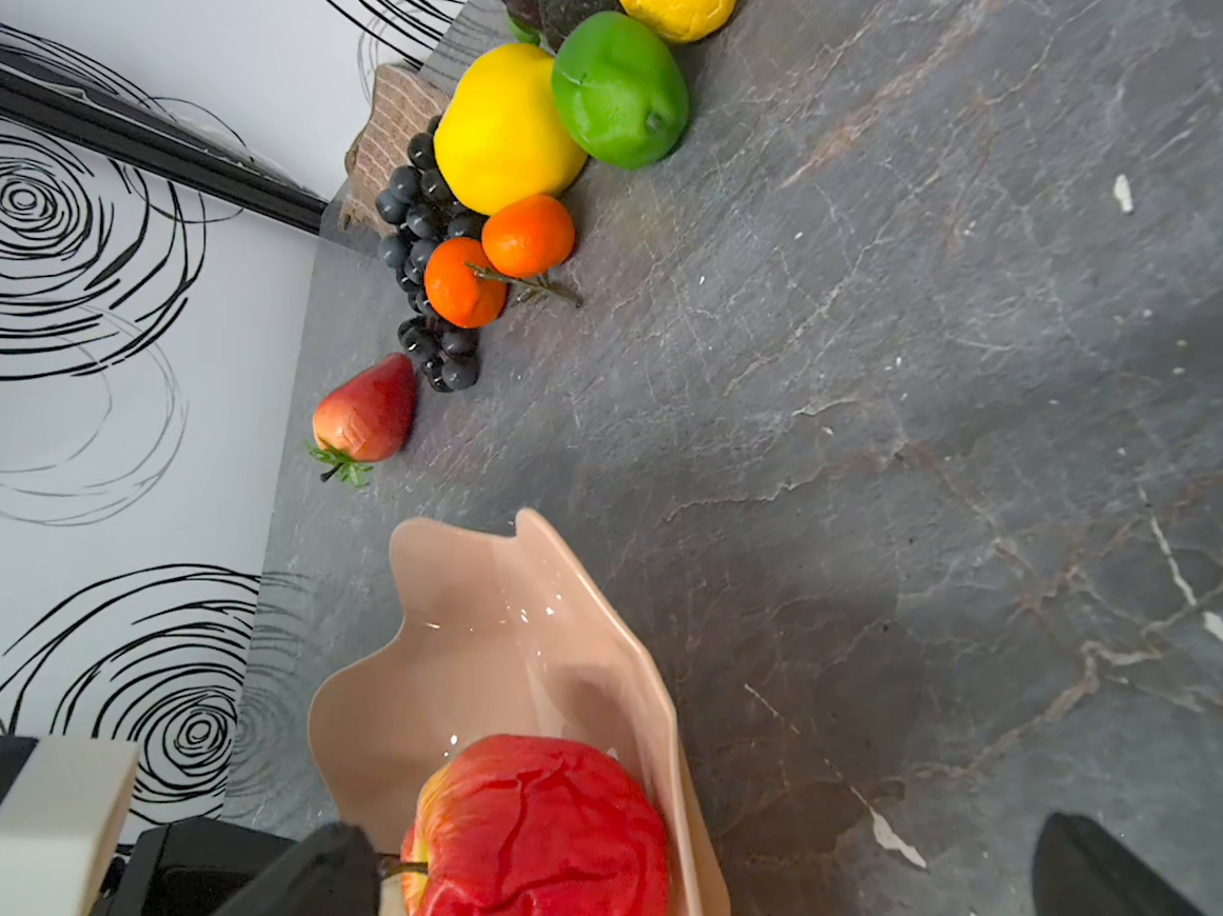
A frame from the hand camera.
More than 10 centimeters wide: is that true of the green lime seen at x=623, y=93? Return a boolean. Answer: false
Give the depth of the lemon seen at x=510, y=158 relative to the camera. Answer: 33 centimeters
